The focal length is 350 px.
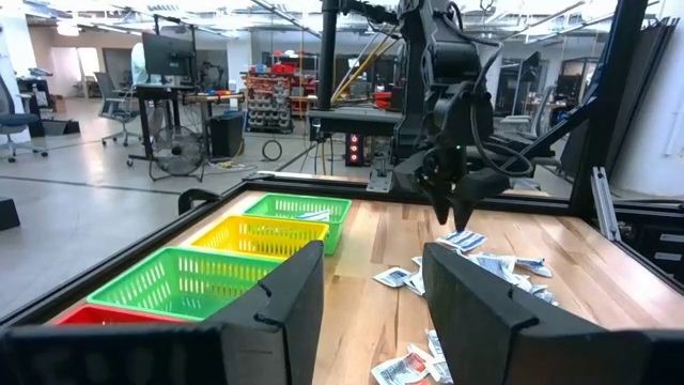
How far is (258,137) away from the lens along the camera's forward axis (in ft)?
15.900

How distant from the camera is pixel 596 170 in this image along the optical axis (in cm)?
69.0

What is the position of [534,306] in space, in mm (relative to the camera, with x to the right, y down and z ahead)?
(37, 21, 66)

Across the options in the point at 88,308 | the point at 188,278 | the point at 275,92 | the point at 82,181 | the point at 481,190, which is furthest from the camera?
the point at 275,92

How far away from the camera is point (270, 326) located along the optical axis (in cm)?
5.7

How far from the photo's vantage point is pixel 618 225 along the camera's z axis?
67.9cm

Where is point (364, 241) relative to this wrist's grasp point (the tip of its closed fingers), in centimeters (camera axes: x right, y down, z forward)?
(2.3, 5.7, 46.9)

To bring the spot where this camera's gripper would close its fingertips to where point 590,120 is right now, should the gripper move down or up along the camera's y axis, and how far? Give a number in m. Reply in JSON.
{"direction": "up", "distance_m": 0.168}

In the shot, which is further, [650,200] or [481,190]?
[650,200]

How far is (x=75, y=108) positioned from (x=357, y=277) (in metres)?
6.310

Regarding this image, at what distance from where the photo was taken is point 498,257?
53.1cm

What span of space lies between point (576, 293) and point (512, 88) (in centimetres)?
425.9

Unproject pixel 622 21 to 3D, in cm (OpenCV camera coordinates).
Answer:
(50.9, -31.8, 62.9)

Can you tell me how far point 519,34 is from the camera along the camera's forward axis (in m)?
4.097

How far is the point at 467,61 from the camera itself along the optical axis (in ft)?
1.447

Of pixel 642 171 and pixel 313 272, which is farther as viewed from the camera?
pixel 642 171

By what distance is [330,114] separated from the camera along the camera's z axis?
1.207 metres

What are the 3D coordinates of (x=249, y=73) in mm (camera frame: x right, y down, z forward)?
(-1248, -1590, 4499)

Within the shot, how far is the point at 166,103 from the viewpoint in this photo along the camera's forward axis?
366.2 centimetres

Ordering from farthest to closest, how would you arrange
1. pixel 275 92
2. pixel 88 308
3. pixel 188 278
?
1. pixel 275 92
2. pixel 188 278
3. pixel 88 308

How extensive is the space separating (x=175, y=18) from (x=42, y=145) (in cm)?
247.8

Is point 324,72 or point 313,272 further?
point 324,72

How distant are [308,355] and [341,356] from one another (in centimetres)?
27.2

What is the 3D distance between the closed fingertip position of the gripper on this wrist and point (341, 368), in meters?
0.248

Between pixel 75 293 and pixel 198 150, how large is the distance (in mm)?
3499

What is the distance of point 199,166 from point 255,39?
203.0 centimetres

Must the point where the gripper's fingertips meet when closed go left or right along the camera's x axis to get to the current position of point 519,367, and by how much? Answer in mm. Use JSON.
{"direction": "right", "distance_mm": 20}
